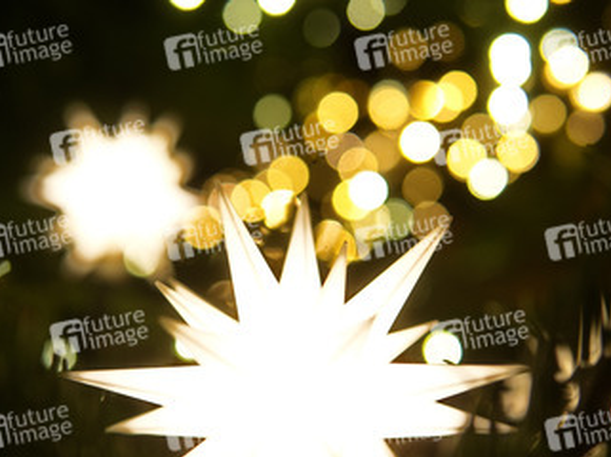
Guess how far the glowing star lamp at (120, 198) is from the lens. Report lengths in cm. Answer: around 85.2 cm
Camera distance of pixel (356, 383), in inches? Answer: around 25.5 in
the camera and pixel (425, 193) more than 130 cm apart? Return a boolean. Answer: false
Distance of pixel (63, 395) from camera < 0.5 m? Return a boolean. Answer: false
